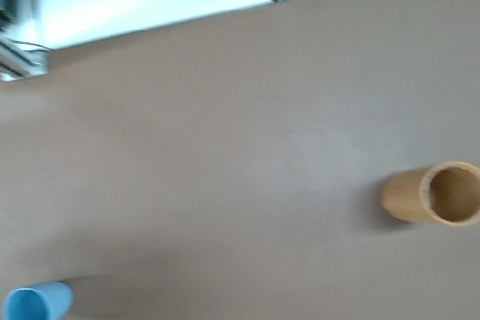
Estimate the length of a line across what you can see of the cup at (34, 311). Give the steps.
Real size ≈ 11.3 cm
Opposite edges: (2, 318), (72, 303)
Size in pixels = √((72 − 2)² + (318 − 303)²) = 72 px
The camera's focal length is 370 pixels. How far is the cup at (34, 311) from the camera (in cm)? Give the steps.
Distance from the camera = focal length × real size / size in pixels = 370 × 11.3 / 72 = 58.1 cm
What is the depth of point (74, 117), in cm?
64.6
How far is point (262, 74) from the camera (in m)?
0.607
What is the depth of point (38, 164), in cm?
65.7
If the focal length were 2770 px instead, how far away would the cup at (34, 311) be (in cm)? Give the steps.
Distance from the camera = focal length × real size / size in pixels = 2770 × 11.3 / 72 = 434.7 cm
